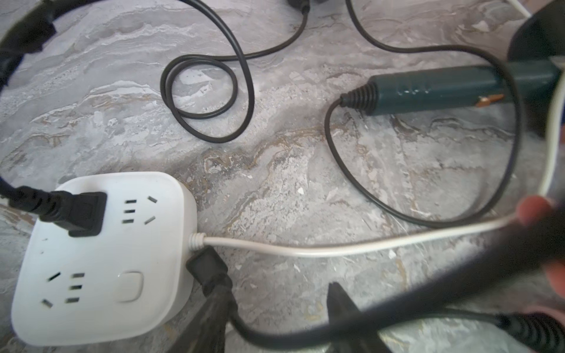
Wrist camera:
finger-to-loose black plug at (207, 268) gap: 2.0 inches
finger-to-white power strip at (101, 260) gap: 4.4 inches
